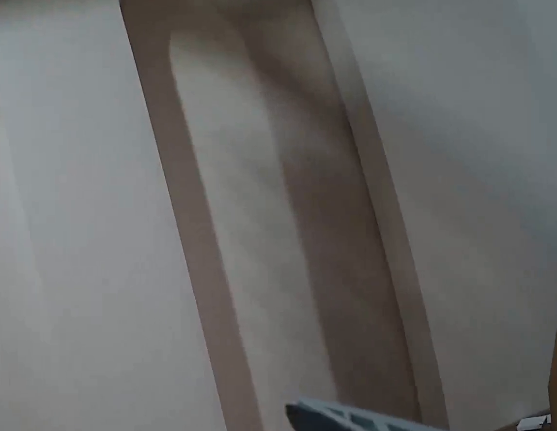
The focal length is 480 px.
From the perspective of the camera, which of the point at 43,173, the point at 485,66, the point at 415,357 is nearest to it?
the point at 43,173

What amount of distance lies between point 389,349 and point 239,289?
2.090 ft

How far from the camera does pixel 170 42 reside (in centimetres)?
187.9

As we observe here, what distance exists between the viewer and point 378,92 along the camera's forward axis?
1.865 m

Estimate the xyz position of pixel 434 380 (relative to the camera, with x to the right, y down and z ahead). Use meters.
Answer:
(0.591, 0.600, 1.815)

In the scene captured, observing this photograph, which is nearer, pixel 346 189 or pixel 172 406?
pixel 172 406

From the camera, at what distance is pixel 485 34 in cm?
206.0

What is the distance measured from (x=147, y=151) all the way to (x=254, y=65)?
635 millimetres

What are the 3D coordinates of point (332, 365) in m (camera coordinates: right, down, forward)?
(0.223, 0.572, 1.859)

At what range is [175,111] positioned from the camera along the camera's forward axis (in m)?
1.840

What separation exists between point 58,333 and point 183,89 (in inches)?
41.44

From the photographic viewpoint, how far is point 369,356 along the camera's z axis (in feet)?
6.253

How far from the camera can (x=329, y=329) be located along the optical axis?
187.7 cm

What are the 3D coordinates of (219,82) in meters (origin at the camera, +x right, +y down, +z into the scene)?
(-0.216, -0.530, 1.909)

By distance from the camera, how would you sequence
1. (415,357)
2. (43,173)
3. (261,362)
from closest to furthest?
(43,173) → (261,362) → (415,357)

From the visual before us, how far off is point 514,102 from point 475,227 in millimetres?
555

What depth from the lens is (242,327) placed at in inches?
70.27

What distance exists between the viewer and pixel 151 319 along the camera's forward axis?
4.920 feet

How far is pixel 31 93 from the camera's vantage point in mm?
1497

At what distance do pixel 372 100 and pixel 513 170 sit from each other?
63.1 cm

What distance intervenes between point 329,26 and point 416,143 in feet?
1.882

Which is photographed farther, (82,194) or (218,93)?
(218,93)

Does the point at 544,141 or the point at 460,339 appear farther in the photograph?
the point at 544,141
